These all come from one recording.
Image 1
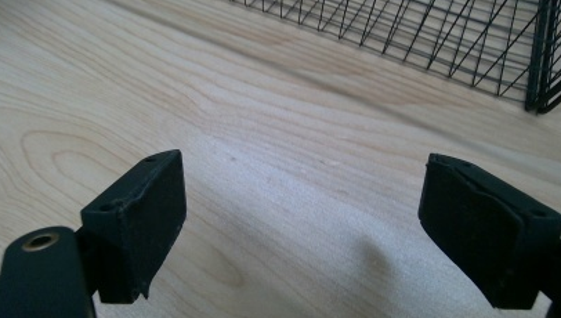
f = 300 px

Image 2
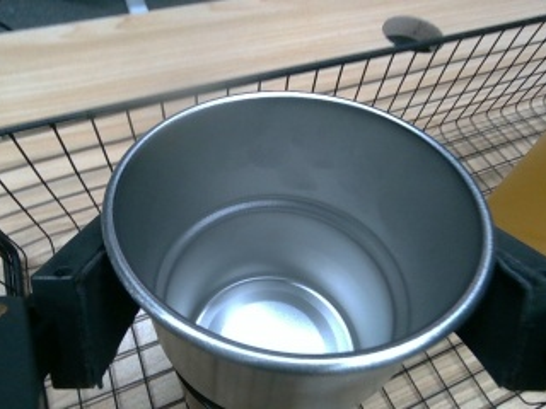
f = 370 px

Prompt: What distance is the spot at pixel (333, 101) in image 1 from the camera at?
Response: Around 15.6 cm

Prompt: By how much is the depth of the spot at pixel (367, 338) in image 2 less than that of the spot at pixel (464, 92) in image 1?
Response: 4.8 cm

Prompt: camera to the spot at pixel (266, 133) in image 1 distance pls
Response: Around 14.5 cm

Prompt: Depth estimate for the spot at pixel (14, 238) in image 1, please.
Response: Around 11.5 cm

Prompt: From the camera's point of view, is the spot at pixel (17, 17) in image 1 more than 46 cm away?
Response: No

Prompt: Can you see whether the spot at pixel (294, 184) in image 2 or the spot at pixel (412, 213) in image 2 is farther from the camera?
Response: The spot at pixel (294, 184) in image 2

